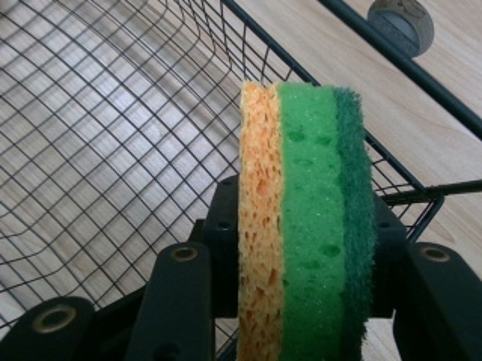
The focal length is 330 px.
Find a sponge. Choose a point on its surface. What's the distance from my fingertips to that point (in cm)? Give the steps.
Where the fingertips would meet: at (288, 199), depth ≈ 11.2 cm
Sponge: at (306, 221), depth ≈ 6.4 cm
Ahead = object depth − fingertip depth = 6.4 − 11.2 = -4.8 cm
Right of the fingertips ≈ 0.0 cm
Down from the fingertips ≈ 0.2 cm
Distance = √(ahead² + right² + down²) = √((-4.8)² + 0.0² + 0.2²) = 4.8 cm
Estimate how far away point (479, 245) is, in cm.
20.3
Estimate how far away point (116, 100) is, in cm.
18.7
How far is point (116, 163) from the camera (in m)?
0.181
